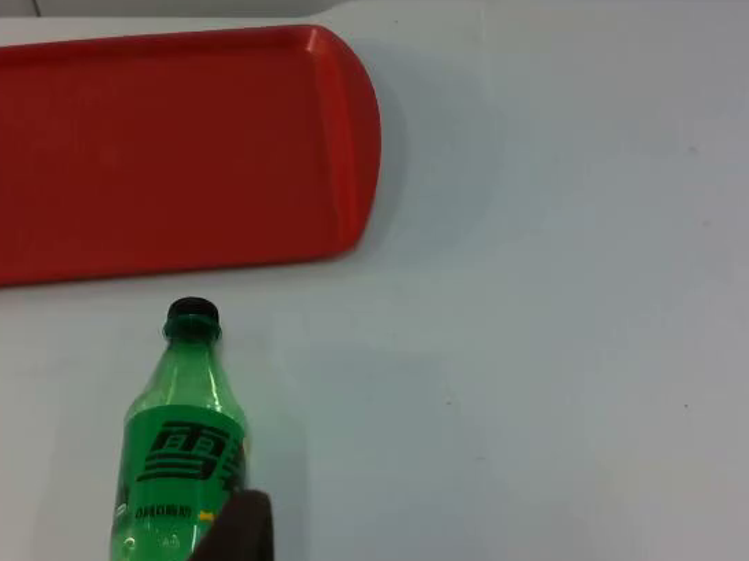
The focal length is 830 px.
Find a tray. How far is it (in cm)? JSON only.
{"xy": [195, 150], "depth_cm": 60.1}
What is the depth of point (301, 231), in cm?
54.4
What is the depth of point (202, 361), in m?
0.432
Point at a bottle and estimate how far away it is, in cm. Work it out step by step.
Position in the image: (183, 453)
Edge pixels: (122, 457), (243, 471)
Size in the image = √((243 - 122)² + (471 - 457)²) = 122 px
Real size ≈ 5.6 cm
Depth = focal length × real size / size in the image = 830 × 5.6 / 122 = 38.1 cm
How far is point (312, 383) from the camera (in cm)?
47.1
